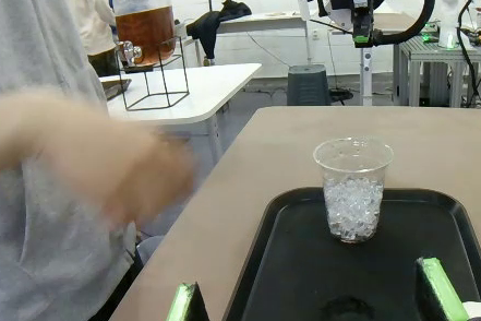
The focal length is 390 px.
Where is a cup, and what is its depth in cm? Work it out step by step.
Location: (349, 224)
Opposite edges: (349, 138), (371, 237)
Span in pixels = sqrt((371 - 349)^2 + (237 - 138)^2) = 101 px
True span: about 12.4 cm
Distance = focal length * true span / span in pixels = 390 * 12.4 / 101 = 47.9 cm
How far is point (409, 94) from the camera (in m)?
2.391
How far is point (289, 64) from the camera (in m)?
3.894
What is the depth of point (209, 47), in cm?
312.2
